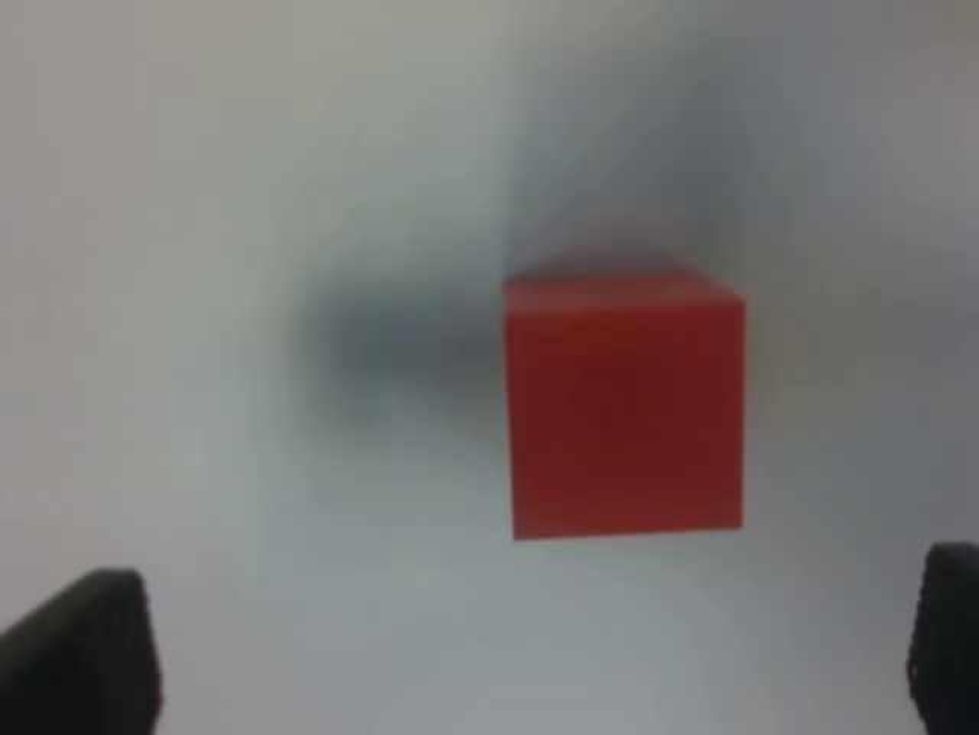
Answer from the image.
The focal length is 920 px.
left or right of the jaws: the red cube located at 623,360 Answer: That's right.
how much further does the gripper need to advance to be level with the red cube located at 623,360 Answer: Close to 1.9 inches.
